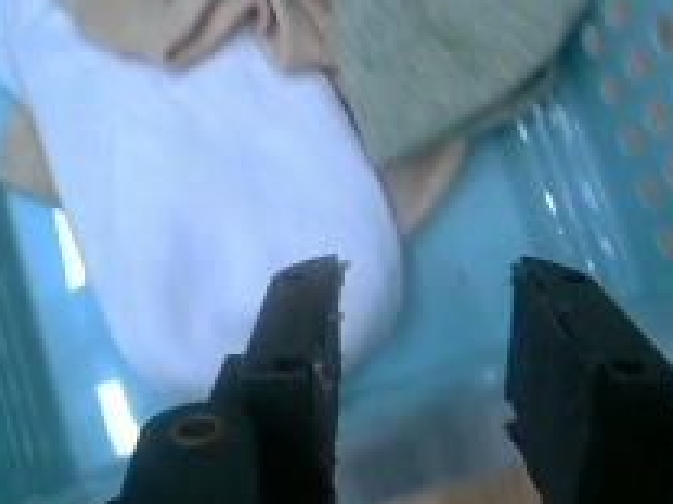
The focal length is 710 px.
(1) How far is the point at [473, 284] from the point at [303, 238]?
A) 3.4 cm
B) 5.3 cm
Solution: B
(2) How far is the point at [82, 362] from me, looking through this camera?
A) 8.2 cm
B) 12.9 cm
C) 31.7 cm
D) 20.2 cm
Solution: D
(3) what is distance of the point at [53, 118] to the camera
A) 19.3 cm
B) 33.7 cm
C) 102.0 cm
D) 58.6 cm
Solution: A
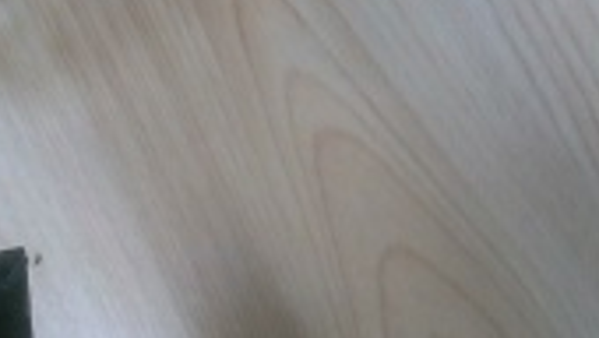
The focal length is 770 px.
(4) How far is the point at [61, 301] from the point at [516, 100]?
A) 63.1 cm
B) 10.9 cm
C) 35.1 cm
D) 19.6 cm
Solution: B
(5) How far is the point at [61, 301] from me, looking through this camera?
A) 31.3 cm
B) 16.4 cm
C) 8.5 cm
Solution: B
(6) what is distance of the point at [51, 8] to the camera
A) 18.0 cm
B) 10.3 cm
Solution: A
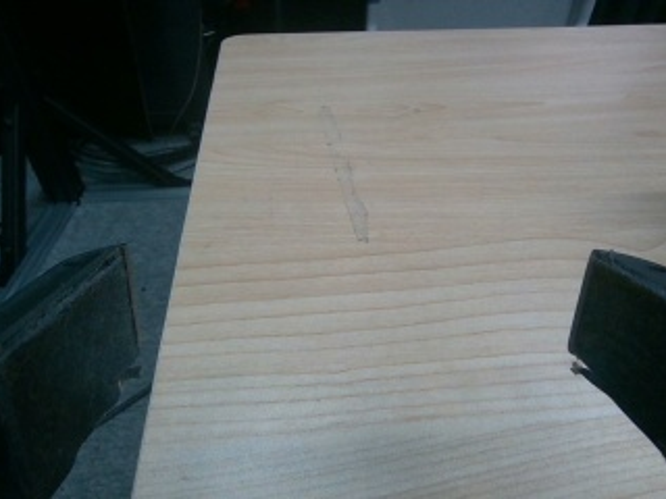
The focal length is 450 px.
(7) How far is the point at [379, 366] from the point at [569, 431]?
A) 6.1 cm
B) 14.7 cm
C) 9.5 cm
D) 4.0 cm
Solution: A
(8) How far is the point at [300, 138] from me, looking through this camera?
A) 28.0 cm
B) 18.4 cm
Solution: A
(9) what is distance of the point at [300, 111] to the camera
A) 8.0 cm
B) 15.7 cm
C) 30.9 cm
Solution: C
